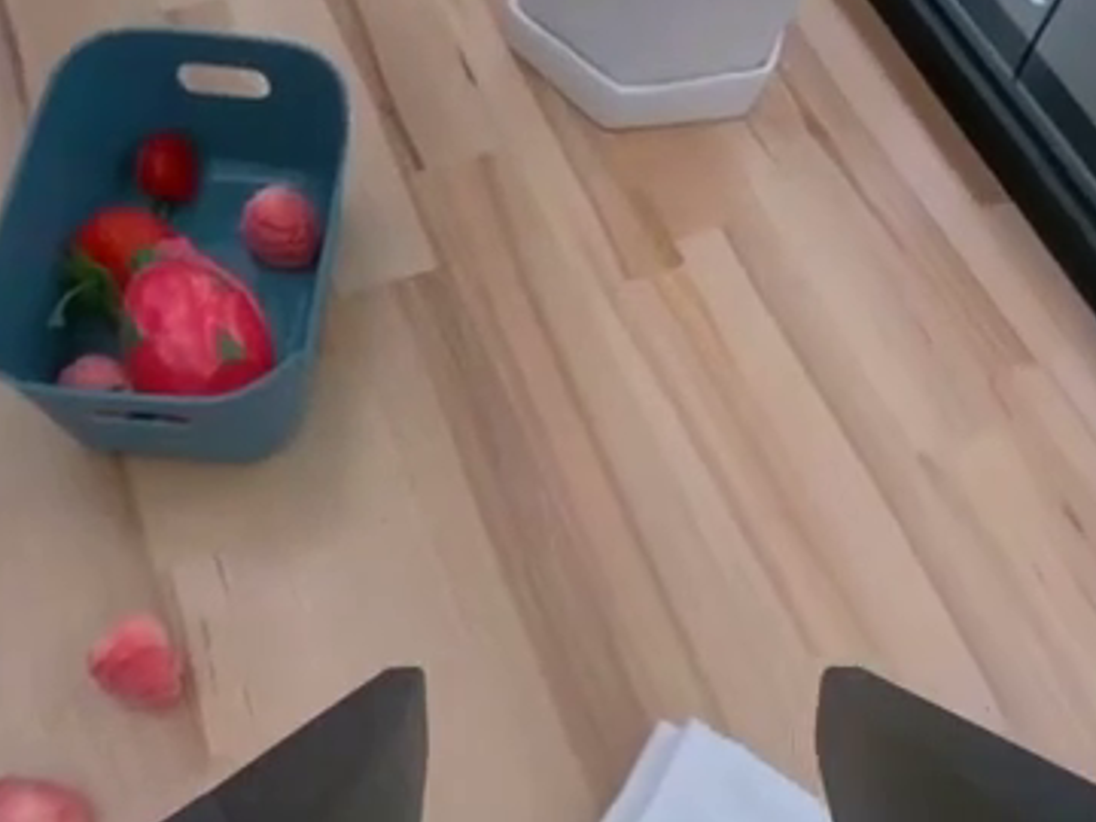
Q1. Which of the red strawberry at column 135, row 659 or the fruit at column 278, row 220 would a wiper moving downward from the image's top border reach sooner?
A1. The fruit.

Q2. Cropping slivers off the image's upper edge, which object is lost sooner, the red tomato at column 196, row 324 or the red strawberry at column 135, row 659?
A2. The red tomato.

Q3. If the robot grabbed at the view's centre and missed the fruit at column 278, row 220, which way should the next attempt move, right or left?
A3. Left.

